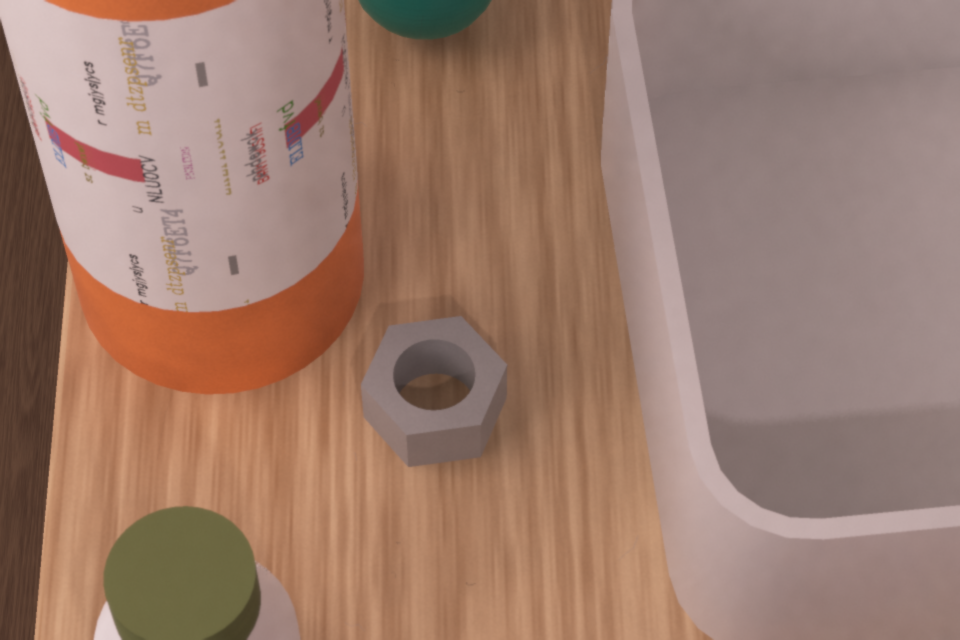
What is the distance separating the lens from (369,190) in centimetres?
62.5

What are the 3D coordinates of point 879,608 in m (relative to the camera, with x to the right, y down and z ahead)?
(0.092, 0.067, 0.531)

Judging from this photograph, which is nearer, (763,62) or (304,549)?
(304,549)

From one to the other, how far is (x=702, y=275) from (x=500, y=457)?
2.97 inches

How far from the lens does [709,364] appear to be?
0.592 metres

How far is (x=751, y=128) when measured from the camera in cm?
63.2

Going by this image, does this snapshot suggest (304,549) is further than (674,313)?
Yes

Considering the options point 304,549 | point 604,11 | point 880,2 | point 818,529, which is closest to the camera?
point 818,529

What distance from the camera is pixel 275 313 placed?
1.858 ft

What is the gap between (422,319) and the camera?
60.3 centimetres

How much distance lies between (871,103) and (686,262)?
7.5 cm

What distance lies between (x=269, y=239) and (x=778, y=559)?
140 mm

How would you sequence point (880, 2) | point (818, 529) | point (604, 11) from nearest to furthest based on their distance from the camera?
point (818, 529)
point (880, 2)
point (604, 11)

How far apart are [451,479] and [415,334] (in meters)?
0.038

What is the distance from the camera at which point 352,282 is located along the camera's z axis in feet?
1.946

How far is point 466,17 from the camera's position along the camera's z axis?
632mm

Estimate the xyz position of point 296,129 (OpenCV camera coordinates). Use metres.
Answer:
(-0.041, -0.043, 0.514)

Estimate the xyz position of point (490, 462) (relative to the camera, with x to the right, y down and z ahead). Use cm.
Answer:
(0.3, 3.6, 58.0)

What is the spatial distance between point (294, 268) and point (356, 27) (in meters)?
0.122

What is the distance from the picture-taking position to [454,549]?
0.567m

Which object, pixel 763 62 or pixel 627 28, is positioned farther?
pixel 763 62

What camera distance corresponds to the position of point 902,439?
58.0cm

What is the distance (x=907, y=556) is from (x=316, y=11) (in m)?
0.177
